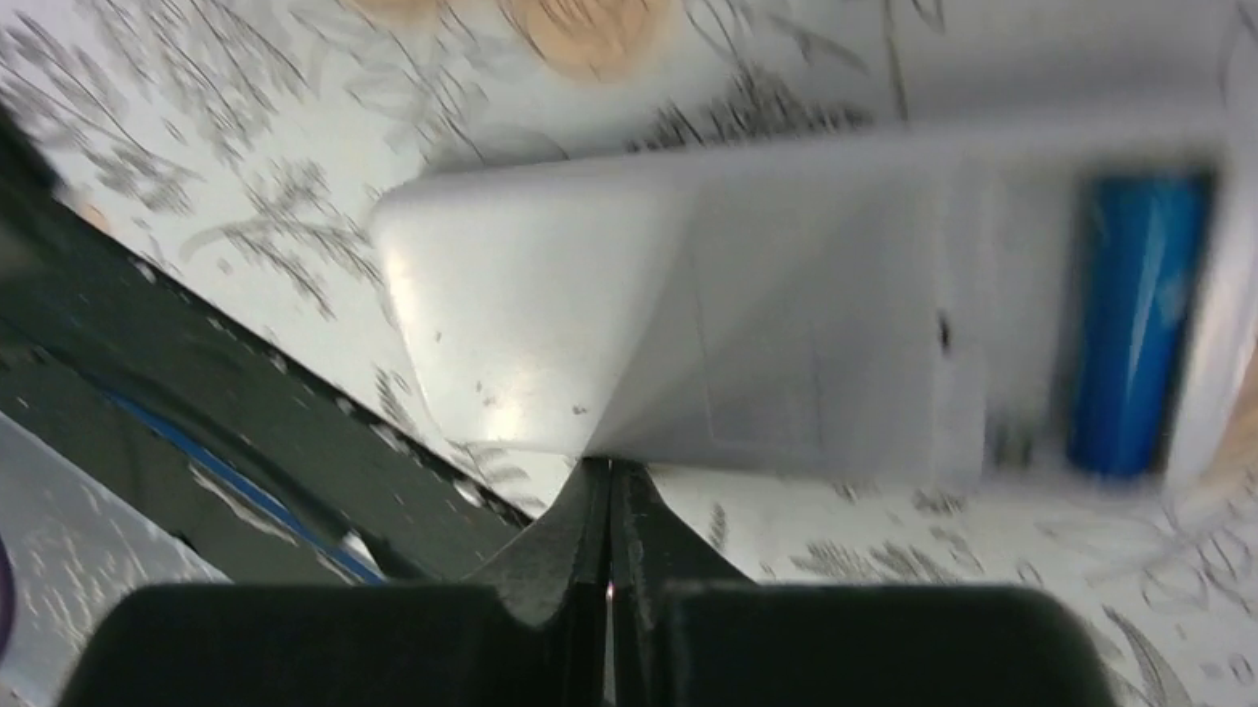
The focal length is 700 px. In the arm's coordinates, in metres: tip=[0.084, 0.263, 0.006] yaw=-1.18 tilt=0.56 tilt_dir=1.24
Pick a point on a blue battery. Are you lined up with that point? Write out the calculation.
Blue battery: at (1151, 209)
Going straight down, the gripper lands at: (617, 456)
Offset right in the image ≈ 0.076 m
Offset up in the image ≈ 0.067 m
Image right, in the arm's axes = (cos(yaw), sin(yaw)) = (cos(-1.18), sin(-1.18)) = (0.381, -0.925)
Image up, in the arm's axes = (-sin(yaw), cos(yaw)) = (0.925, 0.381)
Move = offset right × image right + offset up × image up = 0.076 × (0.381, -0.925) + 0.067 × (0.925, 0.381) = (0.091, -0.045) m
Target = tip + move = (0.084, 0.263) + (0.091, -0.045) = (0.175, 0.218) m
Distance to move = √(0.091² + (-0.045)²) = 0.102 m
Lined up (within 0.02 m)? 0.102 ≥ 0.02, so no
